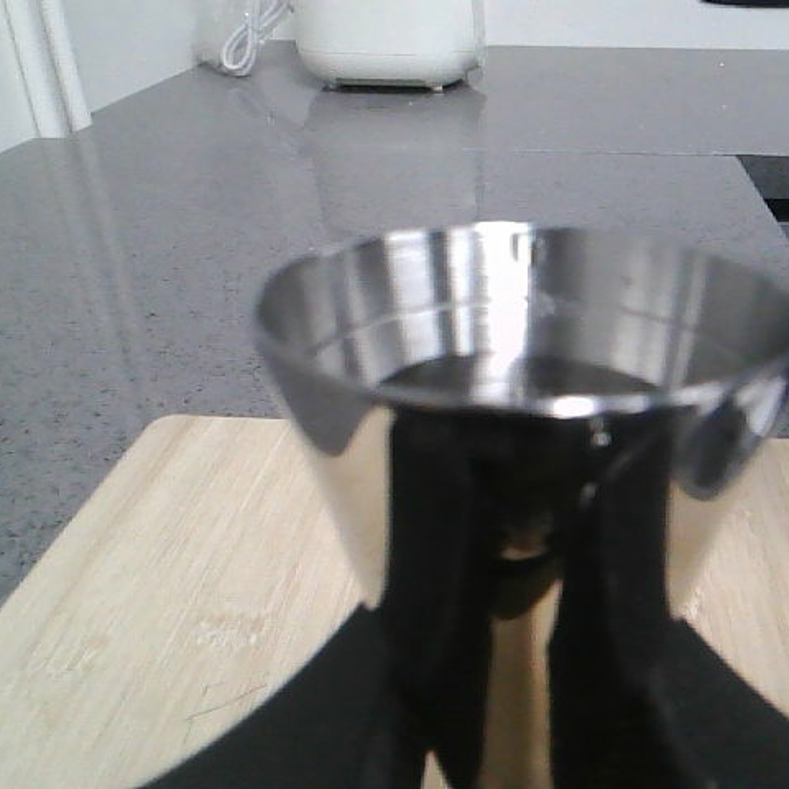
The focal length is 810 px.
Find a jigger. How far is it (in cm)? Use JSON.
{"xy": [531, 406], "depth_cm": 4.6}
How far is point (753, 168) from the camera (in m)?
0.730
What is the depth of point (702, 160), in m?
0.703
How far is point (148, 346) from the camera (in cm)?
40.2
